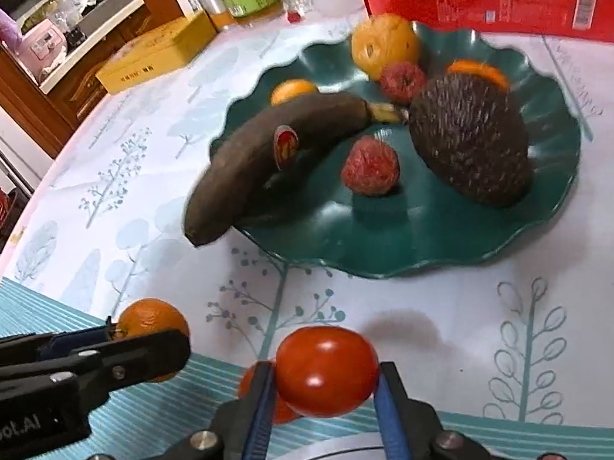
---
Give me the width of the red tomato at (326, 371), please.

35 millimeters.

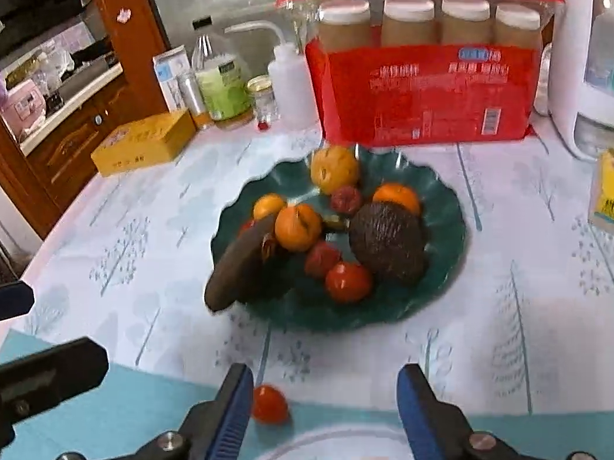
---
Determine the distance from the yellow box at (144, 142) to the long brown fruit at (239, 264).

364 millimeters.

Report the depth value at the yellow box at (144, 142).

489 millimeters.

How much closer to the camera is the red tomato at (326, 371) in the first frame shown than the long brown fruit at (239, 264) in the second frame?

169 millimeters.

